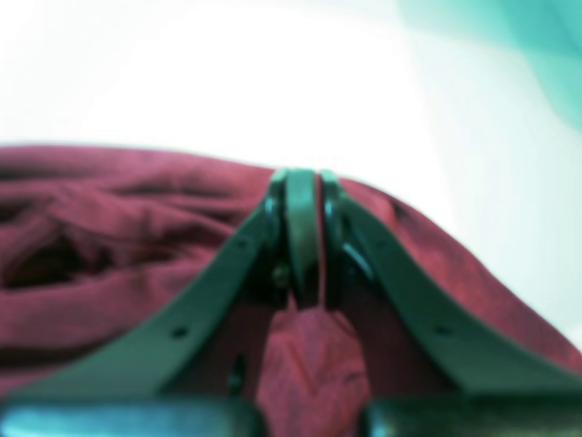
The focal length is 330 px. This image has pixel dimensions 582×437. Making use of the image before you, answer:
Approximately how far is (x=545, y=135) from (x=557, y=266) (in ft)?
0.374

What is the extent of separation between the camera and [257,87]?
238mm

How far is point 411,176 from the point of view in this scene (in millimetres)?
217

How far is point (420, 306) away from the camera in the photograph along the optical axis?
6.1 centimetres

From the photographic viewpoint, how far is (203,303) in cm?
6.6

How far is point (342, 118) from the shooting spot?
0.232 metres

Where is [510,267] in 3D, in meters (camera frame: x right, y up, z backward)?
(0.135, -0.030, -0.194)

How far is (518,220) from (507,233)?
1.6 cm

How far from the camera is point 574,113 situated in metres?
0.263

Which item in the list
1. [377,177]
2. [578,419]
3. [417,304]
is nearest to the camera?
[578,419]

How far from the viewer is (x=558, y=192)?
22.6 centimetres

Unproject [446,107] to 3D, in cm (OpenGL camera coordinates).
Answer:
(12.1, 8.6, -24.9)

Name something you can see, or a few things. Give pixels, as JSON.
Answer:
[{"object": "t-shirt", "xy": [79, 254]}]

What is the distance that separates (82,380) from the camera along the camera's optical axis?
49mm

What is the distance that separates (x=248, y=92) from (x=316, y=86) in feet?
0.162

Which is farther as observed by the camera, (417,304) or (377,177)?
(377,177)

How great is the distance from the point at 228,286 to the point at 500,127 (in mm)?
263
